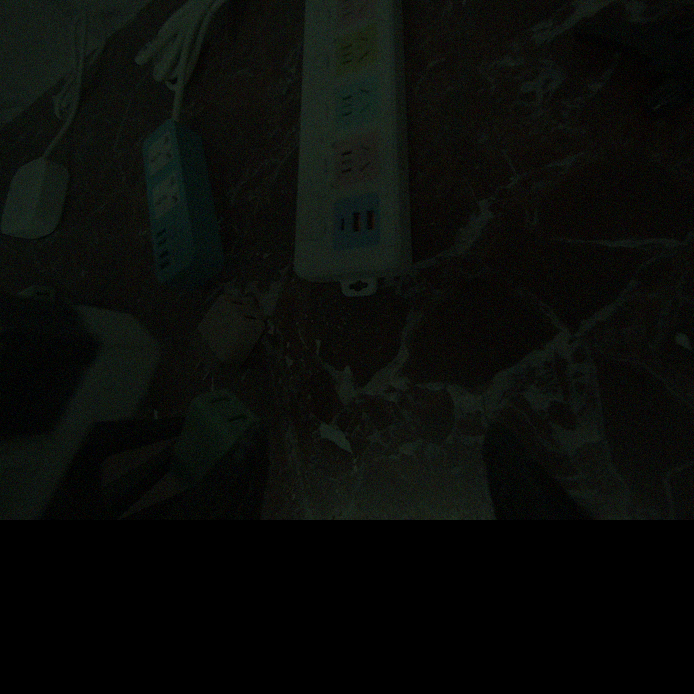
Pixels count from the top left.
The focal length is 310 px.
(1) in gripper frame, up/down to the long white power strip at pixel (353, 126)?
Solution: 6.8 centimeters up.
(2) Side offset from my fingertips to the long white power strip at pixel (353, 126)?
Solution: My estimate is 1.0 centimeters to the left.
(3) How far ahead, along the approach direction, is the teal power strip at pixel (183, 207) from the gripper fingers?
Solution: Approx. 20.9 centimeters.
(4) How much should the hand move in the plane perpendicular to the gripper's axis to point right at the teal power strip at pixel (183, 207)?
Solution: Just 16.6 centimeters to the left and 0.2 centimeters up.
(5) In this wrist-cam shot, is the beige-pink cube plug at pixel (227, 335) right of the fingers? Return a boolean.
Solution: False
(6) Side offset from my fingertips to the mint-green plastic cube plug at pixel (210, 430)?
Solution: From here, 8.8 centimeters to the left.
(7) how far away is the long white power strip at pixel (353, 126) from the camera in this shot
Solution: 21.9 centimeters from the camera.
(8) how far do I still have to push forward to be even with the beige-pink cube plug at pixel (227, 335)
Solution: About 12.6 centimeters along the axis.
